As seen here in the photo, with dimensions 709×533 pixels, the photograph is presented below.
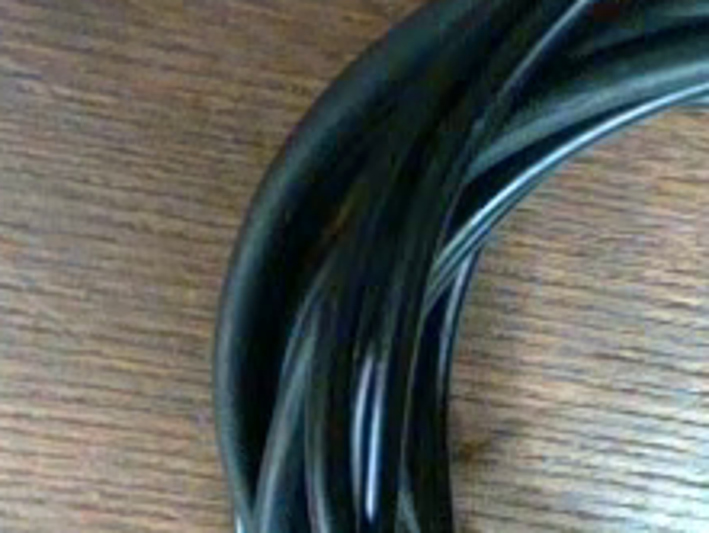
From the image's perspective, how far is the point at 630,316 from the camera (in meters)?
0.103

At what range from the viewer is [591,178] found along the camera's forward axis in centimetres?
9.9

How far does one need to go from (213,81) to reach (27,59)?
17 mm

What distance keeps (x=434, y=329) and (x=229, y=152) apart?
0.084ft

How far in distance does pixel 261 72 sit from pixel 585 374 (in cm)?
4.3

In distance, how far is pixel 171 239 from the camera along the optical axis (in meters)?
0.105

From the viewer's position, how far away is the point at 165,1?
98 mm

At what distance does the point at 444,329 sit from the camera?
0.100 m

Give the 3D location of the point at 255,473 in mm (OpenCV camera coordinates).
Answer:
(-10, 21, 105)

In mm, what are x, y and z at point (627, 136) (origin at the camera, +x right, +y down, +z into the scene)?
(26, -12, 97)

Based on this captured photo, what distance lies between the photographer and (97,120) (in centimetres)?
10.2

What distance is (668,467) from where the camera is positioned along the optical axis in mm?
107

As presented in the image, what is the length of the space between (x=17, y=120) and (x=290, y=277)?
0.029 metres

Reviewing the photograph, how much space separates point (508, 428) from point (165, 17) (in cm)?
5.2

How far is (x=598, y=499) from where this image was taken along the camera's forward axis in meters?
0.109

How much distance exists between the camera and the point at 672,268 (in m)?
0.101

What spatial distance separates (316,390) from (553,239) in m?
0.028

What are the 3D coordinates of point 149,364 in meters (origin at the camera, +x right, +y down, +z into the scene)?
(-0.021, 0.010, 0.110)
